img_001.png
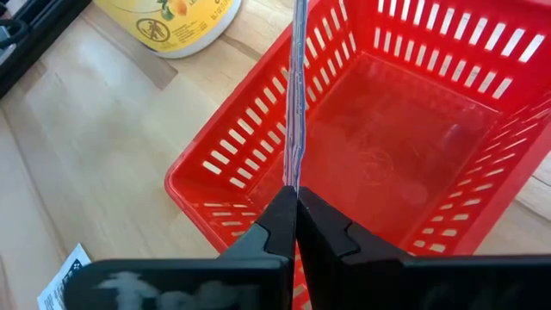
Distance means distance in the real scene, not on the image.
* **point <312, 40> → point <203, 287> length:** 14.0 cm.
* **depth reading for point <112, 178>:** 22.6 cm.
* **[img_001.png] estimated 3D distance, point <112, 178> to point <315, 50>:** 18.7 cm.
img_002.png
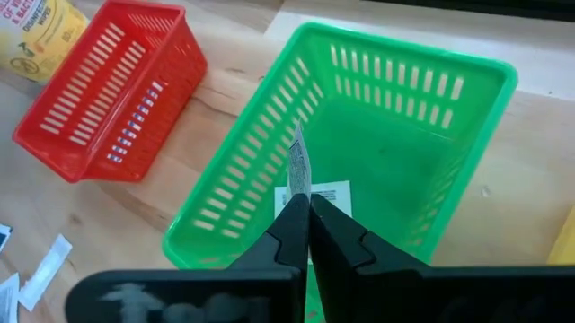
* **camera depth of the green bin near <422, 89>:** 15.6 cm.
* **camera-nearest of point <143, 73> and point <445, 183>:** Point <445, 183>.
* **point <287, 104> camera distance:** 18.1 cm.
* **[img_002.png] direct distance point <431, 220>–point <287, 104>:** 10.4 cm.
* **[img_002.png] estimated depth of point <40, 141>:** 25.1 cm.
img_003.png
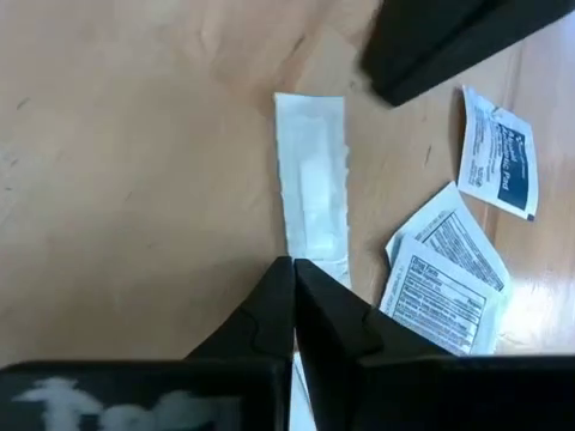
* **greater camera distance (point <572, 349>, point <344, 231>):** Point <572, 349>.
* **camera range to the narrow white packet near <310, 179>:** 11.9 cm.
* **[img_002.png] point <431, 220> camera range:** 11.9 cm.
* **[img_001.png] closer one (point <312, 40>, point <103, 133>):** Point <312, 40>.
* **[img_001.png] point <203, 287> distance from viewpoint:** 3.6 cm.
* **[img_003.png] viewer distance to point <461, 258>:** 14.6 cm.
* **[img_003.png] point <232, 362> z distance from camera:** 3.6 cm.
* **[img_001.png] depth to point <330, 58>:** 16.7 cm.
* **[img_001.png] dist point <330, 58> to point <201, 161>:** 9.6 cm.
